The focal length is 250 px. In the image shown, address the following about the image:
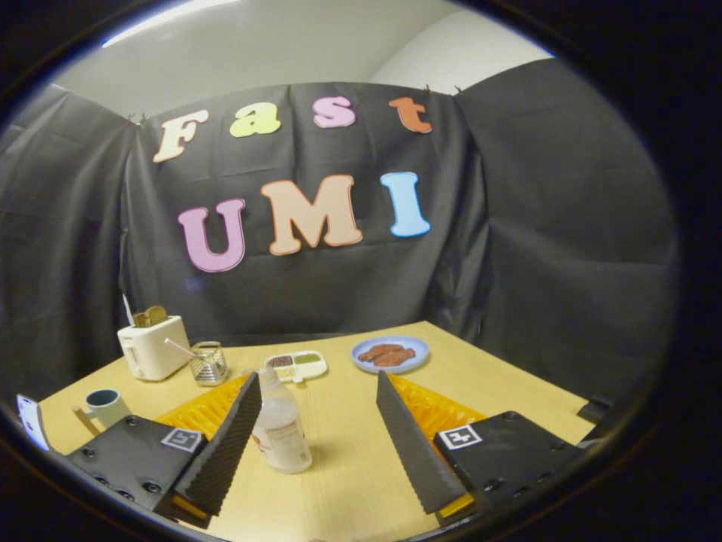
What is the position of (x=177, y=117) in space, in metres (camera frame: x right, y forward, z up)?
(-0.909, 0.769, 0.965)

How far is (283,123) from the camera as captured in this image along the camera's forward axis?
851 mm

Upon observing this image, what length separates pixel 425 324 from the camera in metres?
0.783

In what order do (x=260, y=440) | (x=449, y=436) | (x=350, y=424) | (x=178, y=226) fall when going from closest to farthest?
(x=449, y=436), (x=260, y=440), (x=350, y=424), (x=178, y=226)

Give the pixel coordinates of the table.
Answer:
[351,467]

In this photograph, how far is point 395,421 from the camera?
0.103 meters

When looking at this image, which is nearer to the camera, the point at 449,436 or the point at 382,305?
the point at 449,436

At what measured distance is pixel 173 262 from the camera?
79.0 centimetres

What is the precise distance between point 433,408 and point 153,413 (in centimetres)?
54.1

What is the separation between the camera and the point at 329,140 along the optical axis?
2.873 feet

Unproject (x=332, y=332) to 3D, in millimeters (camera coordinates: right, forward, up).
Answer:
(-103, 900, -265)

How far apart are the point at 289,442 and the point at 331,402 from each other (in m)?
0.222

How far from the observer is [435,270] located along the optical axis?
888mm

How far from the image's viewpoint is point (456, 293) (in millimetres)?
891

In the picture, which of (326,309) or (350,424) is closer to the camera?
(350,424)

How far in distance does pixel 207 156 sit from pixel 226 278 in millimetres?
627

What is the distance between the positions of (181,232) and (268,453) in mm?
970

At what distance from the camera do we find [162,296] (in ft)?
2.570
